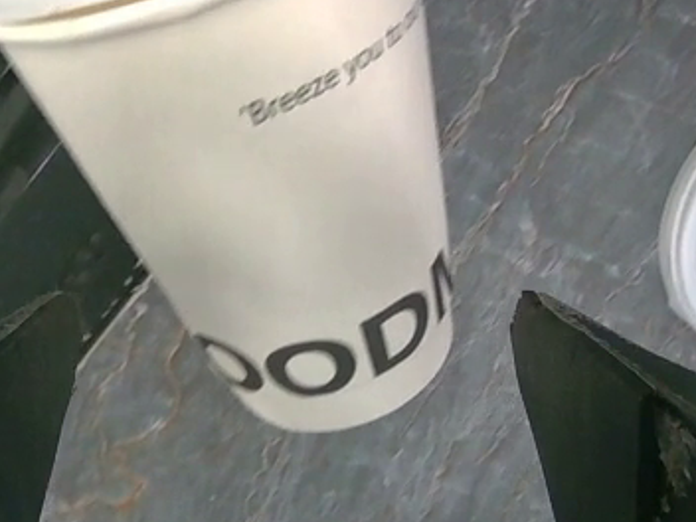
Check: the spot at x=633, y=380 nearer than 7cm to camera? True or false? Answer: False.
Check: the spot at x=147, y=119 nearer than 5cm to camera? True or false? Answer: False.
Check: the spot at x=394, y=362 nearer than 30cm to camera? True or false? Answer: True.
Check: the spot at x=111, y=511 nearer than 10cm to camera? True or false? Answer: False.
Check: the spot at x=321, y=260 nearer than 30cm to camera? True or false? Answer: True.
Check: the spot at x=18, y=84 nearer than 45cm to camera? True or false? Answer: True.
